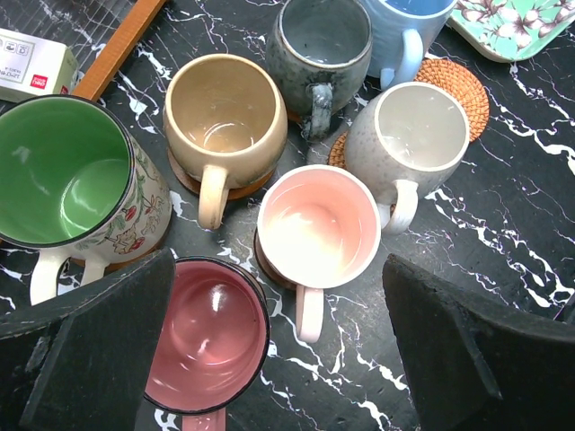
Which is at less depth: the point at column 384, row 119 or the point at column 413, row 328? Reply in plain English. -> The point at column 413, row 328 is the nearer one.
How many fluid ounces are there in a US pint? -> There are 16 US fluid ounces in a US pint.
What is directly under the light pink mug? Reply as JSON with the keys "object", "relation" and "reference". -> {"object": "round brown coaster", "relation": "under", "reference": "light pink mug"}
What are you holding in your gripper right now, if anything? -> Nothing, it looks empty.
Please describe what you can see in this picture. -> Several mugs in different colours, some on round coasters, stand on a black surface with white marble-like veins, with a small box at the upper left and part of a floral dish at the upper right.
please estimate depth for the maroon cup seen at column 202, row 333
I need it in metres. Reply in plain English. -> About 0.308 m.
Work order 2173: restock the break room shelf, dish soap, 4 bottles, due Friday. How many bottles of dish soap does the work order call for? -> 4 bottles
